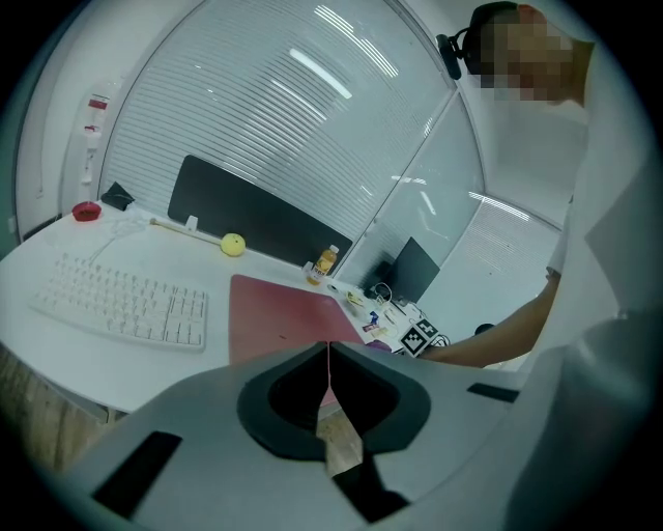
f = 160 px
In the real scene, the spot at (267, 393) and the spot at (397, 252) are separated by 112.3 cm, point to point.
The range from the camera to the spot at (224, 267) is 42.9 cm.
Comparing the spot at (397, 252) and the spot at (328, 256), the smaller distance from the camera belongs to the spot at (328, 256).
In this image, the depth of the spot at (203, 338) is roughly 20.9 cm.
